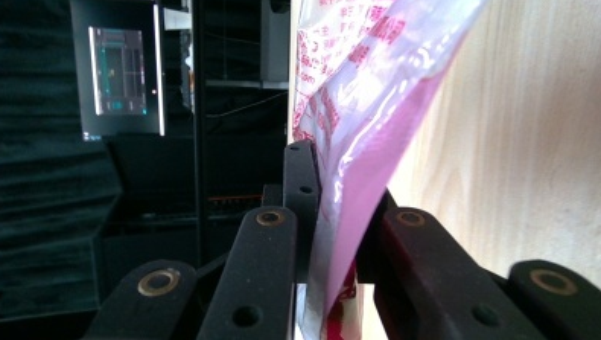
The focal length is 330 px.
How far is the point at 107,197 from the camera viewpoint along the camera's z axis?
2308 millimetres

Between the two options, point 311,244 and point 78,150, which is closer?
point 311,244

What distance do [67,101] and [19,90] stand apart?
27.3cm

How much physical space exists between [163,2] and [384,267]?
188.6 centimetres

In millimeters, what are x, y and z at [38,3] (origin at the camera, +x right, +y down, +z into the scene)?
(-1591, -1009, 1996)

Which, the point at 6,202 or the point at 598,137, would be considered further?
the point at 6,202

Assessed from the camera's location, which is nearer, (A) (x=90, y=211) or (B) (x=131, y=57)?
(B) (x=131, y=57)

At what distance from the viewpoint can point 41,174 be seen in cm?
219.7

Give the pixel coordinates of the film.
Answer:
(359, 208)

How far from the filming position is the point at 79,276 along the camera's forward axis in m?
2.386

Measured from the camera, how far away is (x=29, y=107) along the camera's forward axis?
210.3 centimetres

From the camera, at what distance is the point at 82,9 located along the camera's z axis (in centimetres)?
157.6

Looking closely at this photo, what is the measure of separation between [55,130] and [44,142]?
0.108 meters

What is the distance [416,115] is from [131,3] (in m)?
1.926

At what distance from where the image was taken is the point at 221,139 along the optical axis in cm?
181.2

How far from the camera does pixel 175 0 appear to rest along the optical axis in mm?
1635

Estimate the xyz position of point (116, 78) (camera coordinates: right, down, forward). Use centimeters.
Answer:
(-94.2, -46.8, 168.3)

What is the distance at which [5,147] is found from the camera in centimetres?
212.1
